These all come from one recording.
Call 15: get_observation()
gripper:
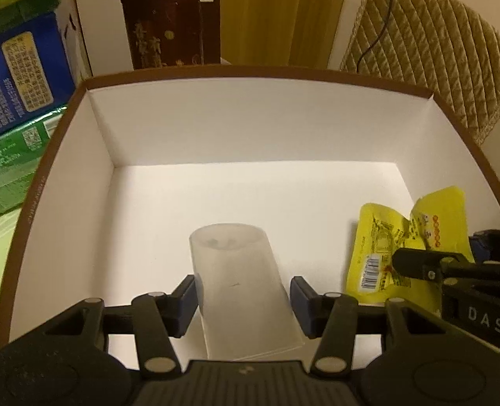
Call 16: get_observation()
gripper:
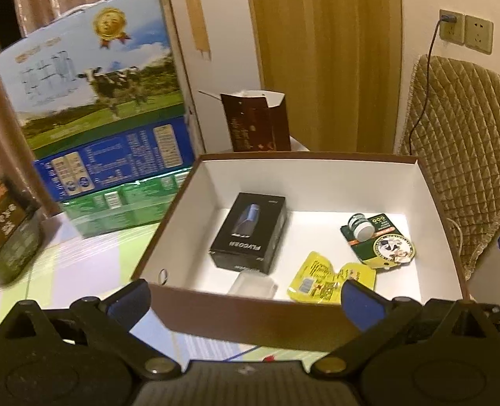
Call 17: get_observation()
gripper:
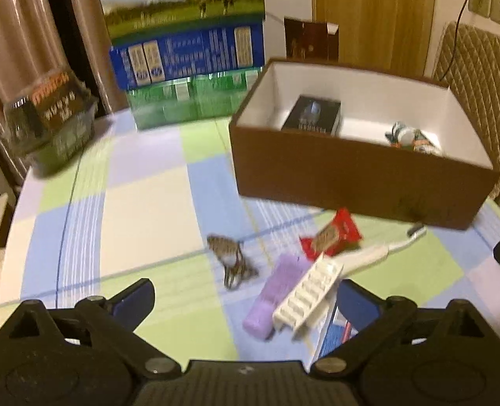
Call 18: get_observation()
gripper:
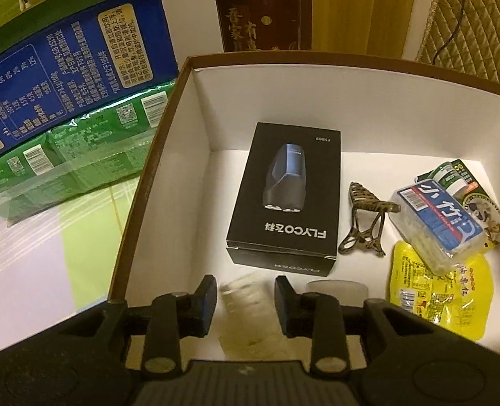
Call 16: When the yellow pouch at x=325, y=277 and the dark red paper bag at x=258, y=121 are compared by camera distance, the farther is the dark red paper bag.
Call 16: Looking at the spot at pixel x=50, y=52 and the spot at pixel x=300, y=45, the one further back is the spot at pixel x=300, y=45.
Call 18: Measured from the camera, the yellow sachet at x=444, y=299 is nineteen centimetres away.
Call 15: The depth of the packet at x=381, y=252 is twenty centimetres.
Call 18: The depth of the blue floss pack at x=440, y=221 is twenty centimetres.
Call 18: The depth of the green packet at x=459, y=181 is twenty-three centimetres.
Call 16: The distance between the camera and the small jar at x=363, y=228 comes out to forty centimetres.
